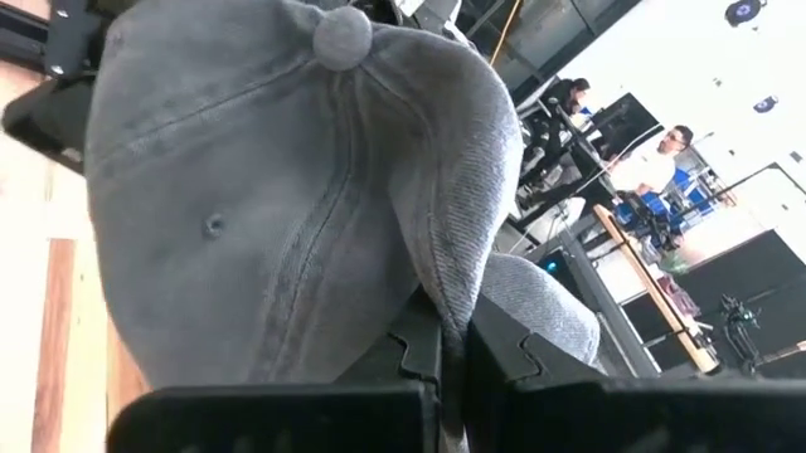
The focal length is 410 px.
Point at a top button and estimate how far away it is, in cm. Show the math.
Position in the image: (344, 37)
Endpoints: (312, 39), (372, 39)
Size in pixels = 372 - 312 = 60 px
Physical size ≈ 2.0 cm
Distance = focal length · physical size / size in pixels = 410 · 2.0 / 60 = 13.7 cm
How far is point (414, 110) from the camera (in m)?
0.120
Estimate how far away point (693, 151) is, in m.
3.884
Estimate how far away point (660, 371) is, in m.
3.030
